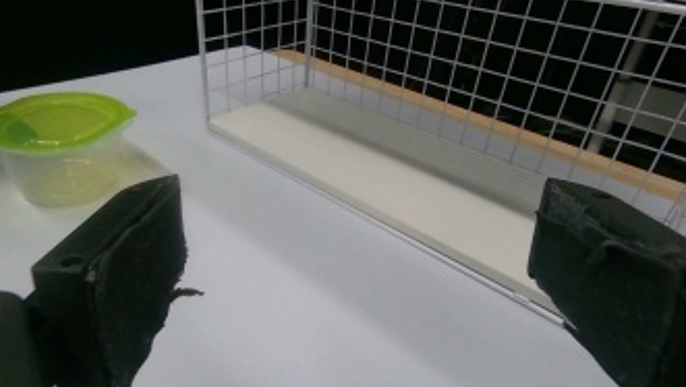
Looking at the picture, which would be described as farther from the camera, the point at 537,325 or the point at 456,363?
the point at 537,325

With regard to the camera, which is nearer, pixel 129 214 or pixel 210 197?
pixel 129 214

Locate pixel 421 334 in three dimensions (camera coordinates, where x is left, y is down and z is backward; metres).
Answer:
(-0.047, 0.084, -0.276)

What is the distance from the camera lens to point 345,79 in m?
0.632

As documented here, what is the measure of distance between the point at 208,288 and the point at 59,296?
0.772 feet

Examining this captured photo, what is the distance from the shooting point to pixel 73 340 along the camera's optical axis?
0.207ft

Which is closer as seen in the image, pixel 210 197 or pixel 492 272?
pixel 492 272

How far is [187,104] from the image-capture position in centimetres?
52.0

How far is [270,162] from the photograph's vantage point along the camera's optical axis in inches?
16.46

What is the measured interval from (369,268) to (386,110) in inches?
11.03

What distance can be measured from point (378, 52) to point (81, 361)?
0.656 meters

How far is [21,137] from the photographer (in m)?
0.321

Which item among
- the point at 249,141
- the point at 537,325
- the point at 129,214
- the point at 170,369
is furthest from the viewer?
the point at 249,141

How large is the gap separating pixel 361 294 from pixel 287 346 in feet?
0.209

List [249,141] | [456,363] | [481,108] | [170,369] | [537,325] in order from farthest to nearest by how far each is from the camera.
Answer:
[481,108]
[249,141]
[537,325]
[456,363]
[170,369]

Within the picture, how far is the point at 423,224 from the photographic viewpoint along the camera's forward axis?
34.6 cm

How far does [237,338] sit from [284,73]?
45.1cm

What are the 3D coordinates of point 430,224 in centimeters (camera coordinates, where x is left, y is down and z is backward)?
(-6.5, 2.3, -34.7)

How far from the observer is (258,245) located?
328 millimetres

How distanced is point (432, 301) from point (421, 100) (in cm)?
34.8

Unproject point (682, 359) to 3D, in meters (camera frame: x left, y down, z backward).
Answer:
(-0.047, 0.023, -0.066)

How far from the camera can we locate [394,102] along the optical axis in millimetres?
580

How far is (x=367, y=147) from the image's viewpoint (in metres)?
0.441
